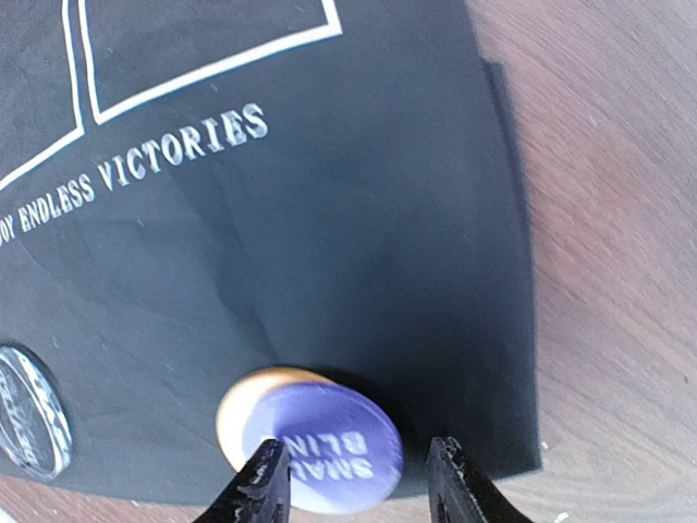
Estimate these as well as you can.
Prompt: In the image from the wrist camera, what shift lines the gripper up on the purple disc, in metres? Roughly is fine.
Response: Translate 0.00 meters left and 0.01 meters up.

Prompt: Tell me the distance from the viewpoint to the purple disc. [metres] Roughly is fine.
Response: 0.09 meters from the camera.

